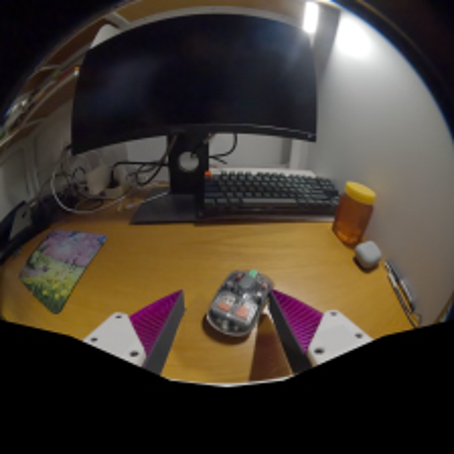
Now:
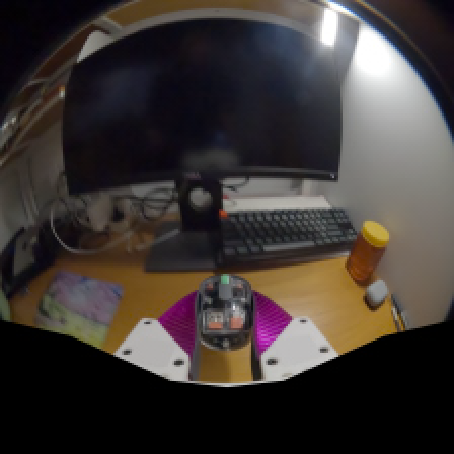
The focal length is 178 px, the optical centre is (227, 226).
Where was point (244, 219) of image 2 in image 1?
[227, 178]
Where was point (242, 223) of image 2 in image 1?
[224, 181]
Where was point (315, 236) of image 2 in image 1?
[297, 195]
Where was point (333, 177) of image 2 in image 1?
[310, 137]
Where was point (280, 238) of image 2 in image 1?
[261, 193]
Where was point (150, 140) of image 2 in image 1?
[146, 103]
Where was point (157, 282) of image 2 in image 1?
[139, 232]
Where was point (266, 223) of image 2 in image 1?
[248, 182]
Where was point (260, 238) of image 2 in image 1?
[240, 192]
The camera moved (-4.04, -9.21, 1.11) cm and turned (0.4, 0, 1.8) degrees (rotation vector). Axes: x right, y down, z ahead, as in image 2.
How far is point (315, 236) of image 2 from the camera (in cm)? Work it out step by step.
Match in image 1: (297, 195)
Lens distortion: too large to triangulate
Estimated depth ~ 36.1 cm
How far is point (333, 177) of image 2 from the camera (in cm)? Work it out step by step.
Match in image 1: (310, 137)
Lens distortion: too large to triangulate
Estimated depth ~ 29.5 cm
